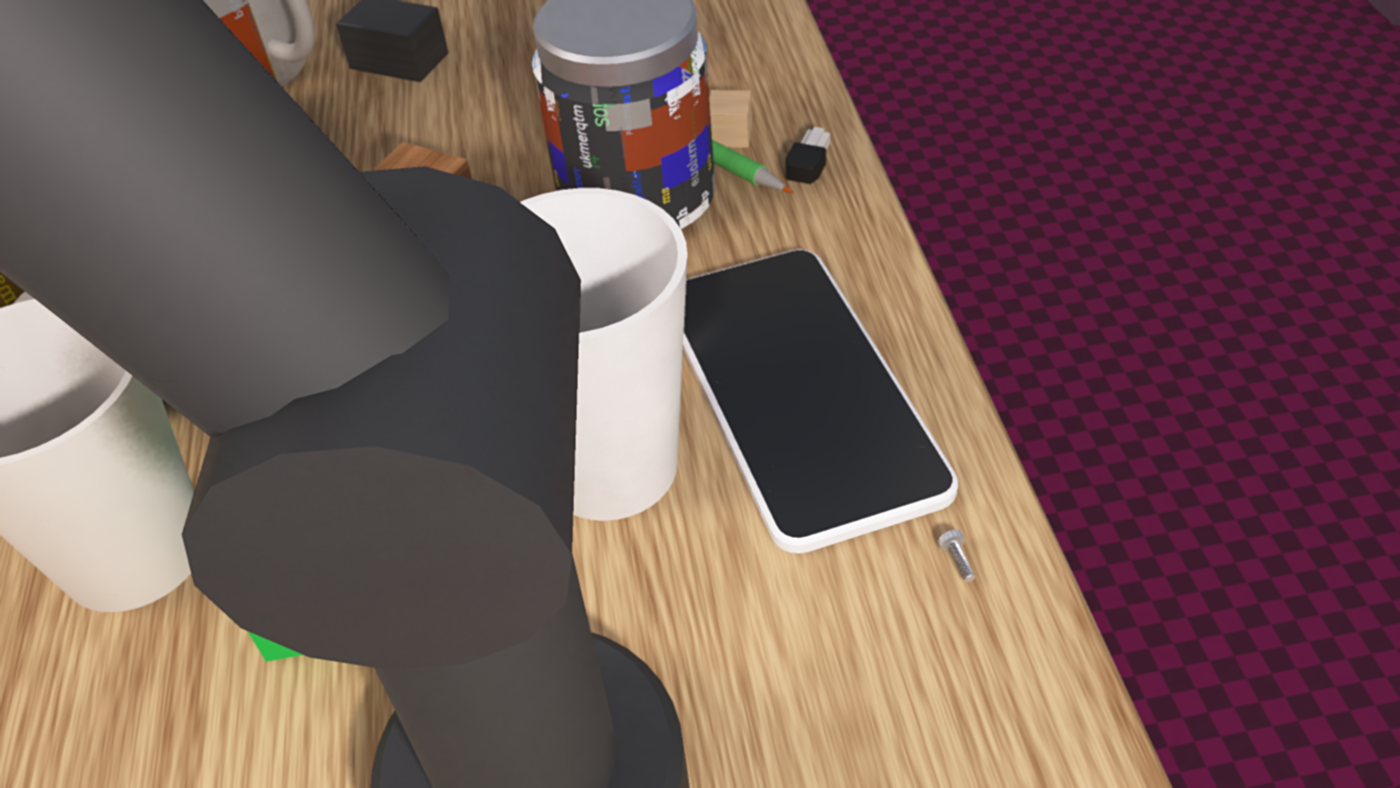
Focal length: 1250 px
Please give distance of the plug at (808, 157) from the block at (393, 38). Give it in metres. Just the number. 0.247
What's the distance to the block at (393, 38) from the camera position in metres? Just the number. 0.690
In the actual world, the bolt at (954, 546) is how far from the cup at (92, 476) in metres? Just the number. 0.300
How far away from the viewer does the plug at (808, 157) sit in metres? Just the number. 0.618
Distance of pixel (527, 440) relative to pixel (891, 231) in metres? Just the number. 0.387
